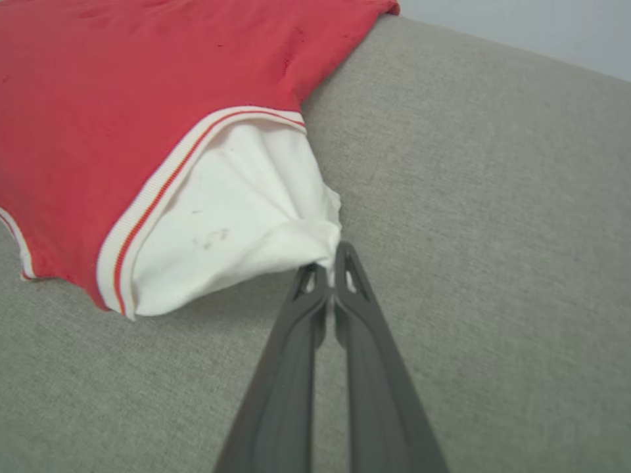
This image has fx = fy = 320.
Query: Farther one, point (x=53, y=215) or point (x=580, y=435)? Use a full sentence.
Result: Of point (x=53, y=215) and point (x=580, y=435), the more distant from the viewpoint is point (x=53, y=215).
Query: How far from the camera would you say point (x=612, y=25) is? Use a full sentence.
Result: Relative to the camera, point (x=612, y=25) sits at a depth of 15.1 inches.
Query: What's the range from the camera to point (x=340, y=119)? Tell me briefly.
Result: The photo places point (x=340, y=119) at a depth of 8.9 inches.
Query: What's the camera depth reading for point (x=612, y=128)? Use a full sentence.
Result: In this image, the depth of point (x=612, y=128) is roughly 9.4 inches.
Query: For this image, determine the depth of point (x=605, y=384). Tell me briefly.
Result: Measured from the camera, point (x=605, y=384) is 5.8 inches away.
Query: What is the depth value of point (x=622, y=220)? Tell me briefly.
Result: The camera depth at point (x=622, y=220) is 7.7 inches.
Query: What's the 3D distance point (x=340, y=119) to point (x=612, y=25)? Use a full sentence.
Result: Point (x=612, y=25) lies at a distance from point (x=340, y=119) of about 17.7 inches.
